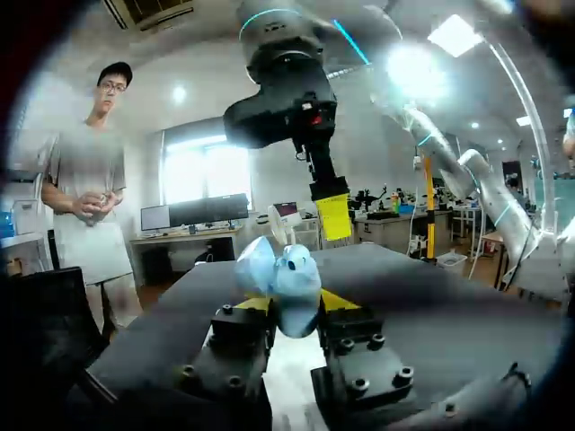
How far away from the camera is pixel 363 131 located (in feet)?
9.169

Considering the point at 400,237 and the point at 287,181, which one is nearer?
the point at 400,237

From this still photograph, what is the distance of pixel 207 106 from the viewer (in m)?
2.141

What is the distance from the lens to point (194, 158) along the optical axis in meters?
2.608

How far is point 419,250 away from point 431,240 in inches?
33.75

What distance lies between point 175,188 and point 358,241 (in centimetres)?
277.3

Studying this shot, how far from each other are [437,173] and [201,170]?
4.178 meters

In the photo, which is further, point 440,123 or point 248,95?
point 440,123

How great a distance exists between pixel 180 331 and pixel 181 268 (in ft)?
9.072

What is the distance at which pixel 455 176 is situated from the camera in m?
0.444

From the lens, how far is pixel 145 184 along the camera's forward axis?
234.4cm

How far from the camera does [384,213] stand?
162.6 cm

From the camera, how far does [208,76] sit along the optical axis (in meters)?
1.570

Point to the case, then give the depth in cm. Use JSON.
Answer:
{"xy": [283, 281], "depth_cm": 9.3}

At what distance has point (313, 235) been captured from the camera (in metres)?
2.539

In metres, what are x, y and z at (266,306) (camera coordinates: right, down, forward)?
(-0.015, 0.045, 0.090)

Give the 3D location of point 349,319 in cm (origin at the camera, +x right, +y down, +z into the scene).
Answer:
(2.5, 4.6, 7.6)

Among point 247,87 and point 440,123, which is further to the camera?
point 440,123
